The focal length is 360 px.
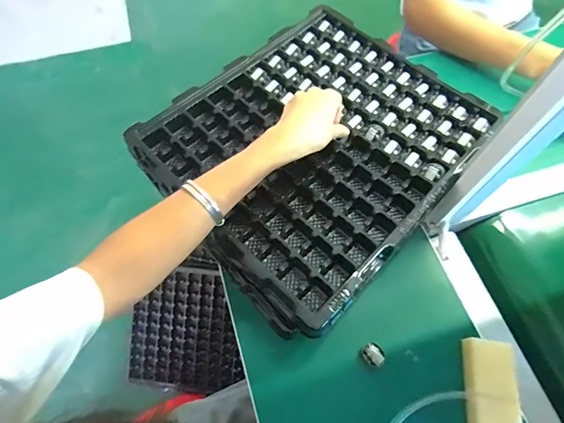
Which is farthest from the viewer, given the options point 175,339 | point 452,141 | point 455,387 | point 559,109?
point 175,339

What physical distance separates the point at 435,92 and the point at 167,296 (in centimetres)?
49.7

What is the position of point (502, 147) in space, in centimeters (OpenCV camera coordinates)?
(22.1, -6.5, 35.6)

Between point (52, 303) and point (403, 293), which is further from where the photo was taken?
point (403, 293)

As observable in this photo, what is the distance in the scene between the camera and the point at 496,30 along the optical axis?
2.102 ft

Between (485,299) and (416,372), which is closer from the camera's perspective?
(416,372)

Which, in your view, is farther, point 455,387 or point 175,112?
point 175,112

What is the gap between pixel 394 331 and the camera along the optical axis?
1.542 feet

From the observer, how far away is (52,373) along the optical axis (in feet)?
0.946

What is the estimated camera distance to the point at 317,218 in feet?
1.504

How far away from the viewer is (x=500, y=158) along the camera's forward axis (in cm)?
36.3

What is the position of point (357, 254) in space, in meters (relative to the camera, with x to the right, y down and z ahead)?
(0.092, 0.053, 0.438)

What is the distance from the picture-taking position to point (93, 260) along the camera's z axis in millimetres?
335

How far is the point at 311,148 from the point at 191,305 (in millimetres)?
299

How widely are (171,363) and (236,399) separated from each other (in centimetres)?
11.4

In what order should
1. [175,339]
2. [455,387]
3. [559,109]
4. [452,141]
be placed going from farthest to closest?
[175,339]
[452,141]
[455,387]
[559,109]

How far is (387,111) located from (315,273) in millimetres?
268

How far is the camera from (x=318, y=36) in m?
0.589

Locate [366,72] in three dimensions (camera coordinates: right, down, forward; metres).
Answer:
(0.129, -0.213, 0.544)

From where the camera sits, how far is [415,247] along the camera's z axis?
0.507 m

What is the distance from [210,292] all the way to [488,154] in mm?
403

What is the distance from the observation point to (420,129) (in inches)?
19.55

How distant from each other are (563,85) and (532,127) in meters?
0.047
